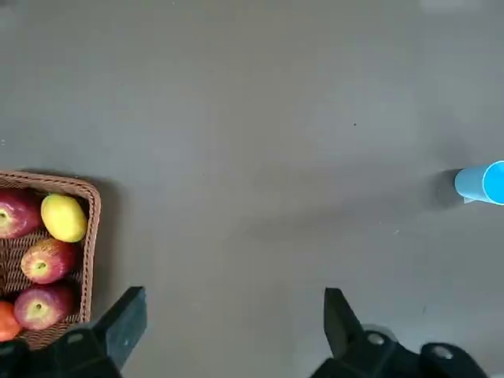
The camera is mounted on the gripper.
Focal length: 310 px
Prompt: In a left-right flipped copy of this picture, which side would the blue cup be on relative to the yellow fruit at (64,216), left or right?
A: left
B: right
Response: A: left

Prompt: If the camera pans right, does the blue cup leave the frame later or earlier than whatever is at the centre right now?
A: earlier
B: later
Response: B: later

